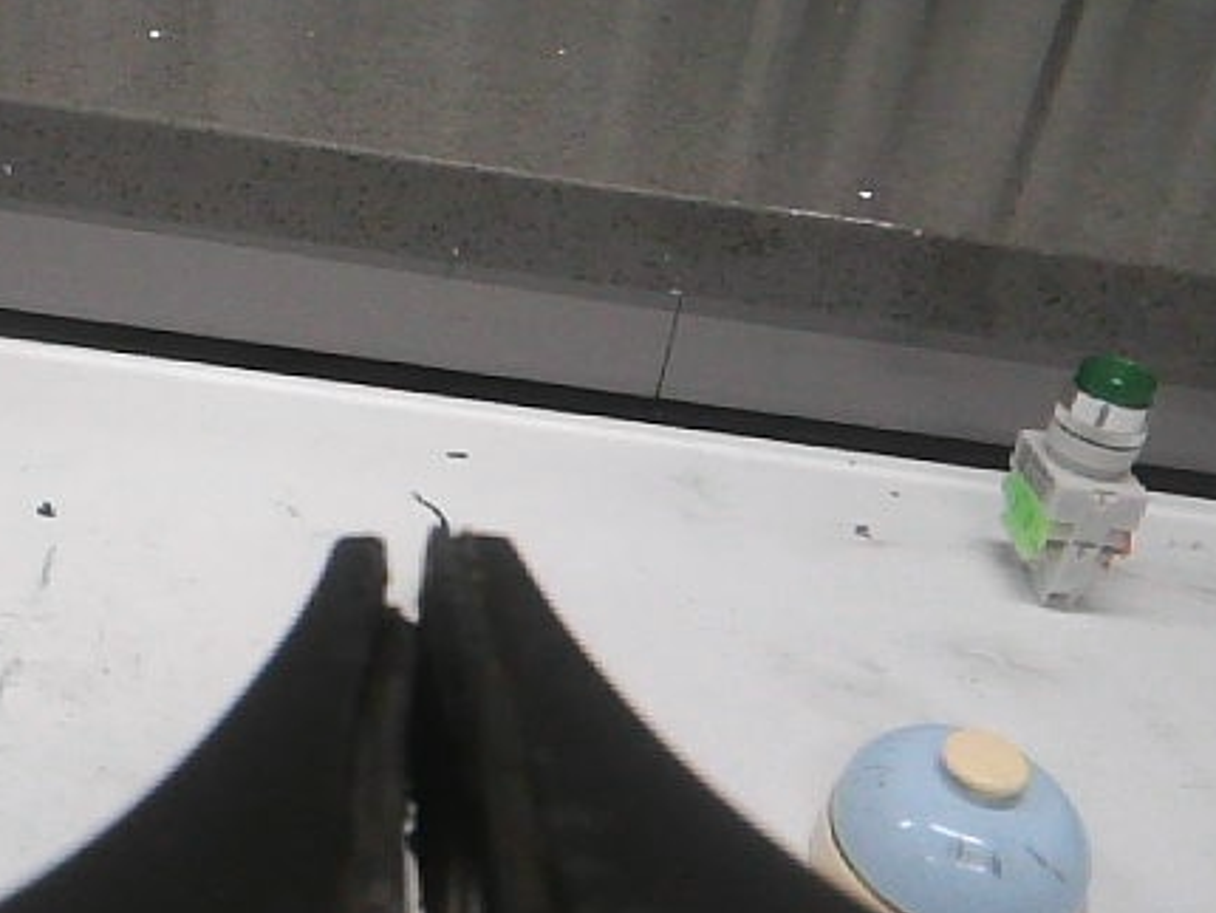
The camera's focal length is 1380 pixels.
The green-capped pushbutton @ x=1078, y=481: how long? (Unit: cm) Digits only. 8.3
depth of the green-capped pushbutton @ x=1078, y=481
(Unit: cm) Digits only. 44.9
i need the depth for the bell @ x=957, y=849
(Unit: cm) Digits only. 31.7
